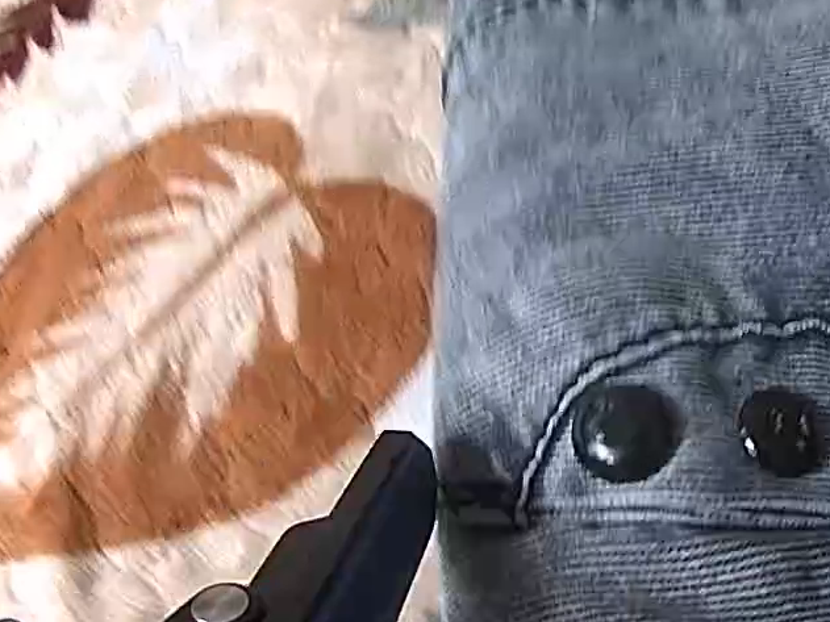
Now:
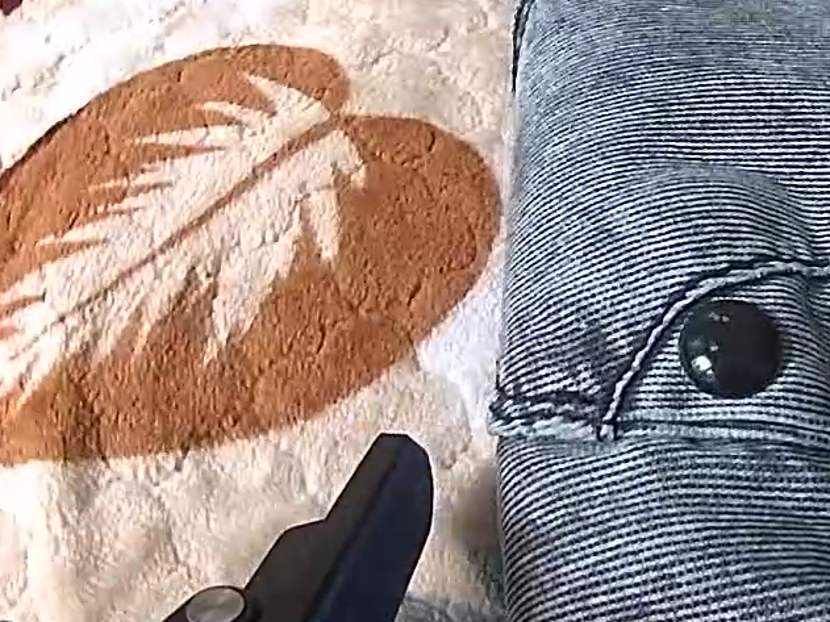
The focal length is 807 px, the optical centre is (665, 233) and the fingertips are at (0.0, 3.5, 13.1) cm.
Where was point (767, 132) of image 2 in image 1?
[672, 191]
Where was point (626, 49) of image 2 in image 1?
[529, 115]
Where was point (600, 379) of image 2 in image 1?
[509, 468]
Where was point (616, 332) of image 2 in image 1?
[517, 421]
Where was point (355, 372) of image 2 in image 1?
[316, 451]
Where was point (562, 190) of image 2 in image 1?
[467, 275]
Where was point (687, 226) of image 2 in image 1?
[580, 306]
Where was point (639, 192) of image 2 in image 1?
[536, 275]
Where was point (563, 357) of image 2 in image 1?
[476, 445]
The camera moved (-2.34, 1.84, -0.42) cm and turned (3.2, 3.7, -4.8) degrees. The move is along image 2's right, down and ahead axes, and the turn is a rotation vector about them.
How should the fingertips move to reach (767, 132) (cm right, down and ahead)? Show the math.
In image 1: (672, 191)
Lens distortion: small
With the camera's turn undone = (672, 191) rotated by (-3.2, -3.7, 4.8) degrees = (622, 235)
Disparity in x = 622 − 767 = -145 px
Pixels from centre = 622 − 665 = -43 px
Depth = (focal length × move right − pixels from centre × move ahead) ÷ disparity = (807 × (-2.34) − (-43) × (-0.42)) ÷ (-145) = (-1888.38 − 18.06) ÷ (-145) = -1906.44 ÷ (-145) = 13.1 cm
Right of the camera = (x − centre x) × depth ÷ focal length = (767 − 665) × 13.1 ÷ 807 = 1.7 cm
Down from the camera = (y − centre y) × depth ÷ focal length = (132 − 233) × 13.1 ÷ 807 = -1.6 cm
From the fingertips = (right, down, depth) − fingertips = (1.7, -1.6, 13.1) − (0.0, 3.5, 13.1) = (1.7, -5.1, 0.0) cm
Between the fingers? no
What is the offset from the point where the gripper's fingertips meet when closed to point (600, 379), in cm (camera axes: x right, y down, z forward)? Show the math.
In image 1: (509, 468)
Lens distortion: small
With the camera's turn undone = (509, 468) rotated by (-3.2, -3.7, 4.8) degrees = (429, 505)
Disparity in x = 429 − 600 = -171 px
Pixels from centre = 429 − 665 = -236 px
Depth = (focal length × move right − pixels from centre × move ahead) ÷ disparity = (807 × (-2.34) − (-236) × (-0.42)) ÷ (-171) = (-1888.38 − 99.12) ÷ (-171) = -1987.5 ÷ (-171) = 11.6 cm
Right of the camera = (x − centre x) × depth ÷ focal length = (600 − 665) × 11.6 ÷ 807 = -0.9 cm
Down from the camera = (y − centre y) × depth ÷ focal length = (379 − 233) × 11.6 ÷ 807 = 2.1 cm
From the fingertips = (right, down, depth) − fingertips = (-0.9, 2.1, 11.6) − (0.0, 3.5, 13.1) = (-0.9, -1.4, -1.5) cm
Between the fingers? maybe
